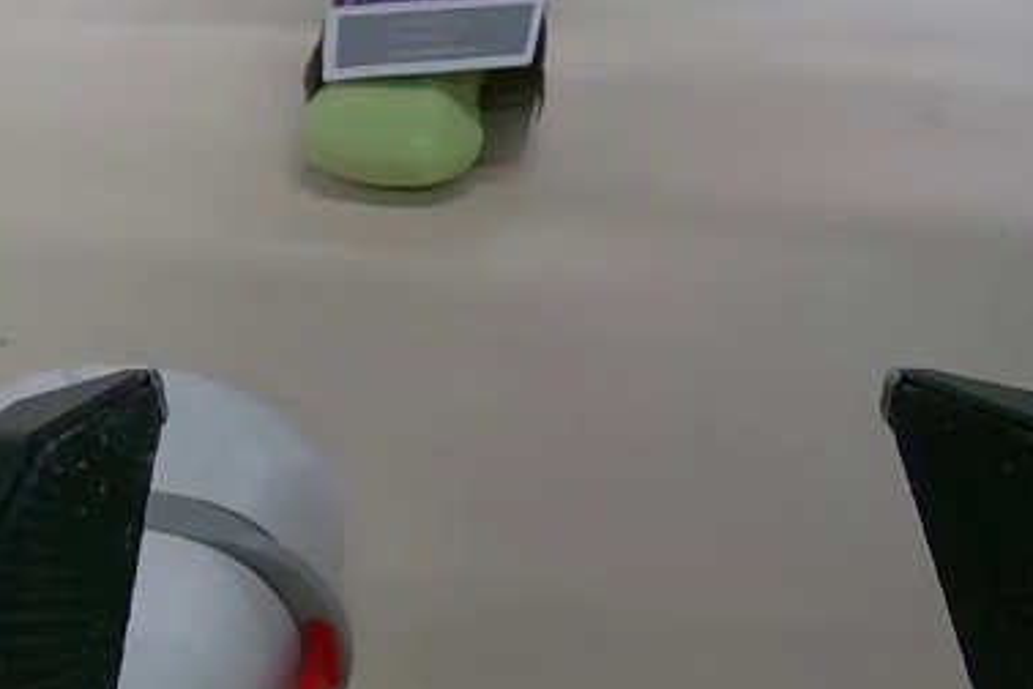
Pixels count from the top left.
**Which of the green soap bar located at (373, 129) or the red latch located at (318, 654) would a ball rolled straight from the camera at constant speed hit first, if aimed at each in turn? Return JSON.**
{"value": "the red latch"}

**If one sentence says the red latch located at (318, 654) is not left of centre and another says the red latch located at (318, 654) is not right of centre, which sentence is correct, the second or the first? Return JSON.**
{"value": "the second"}

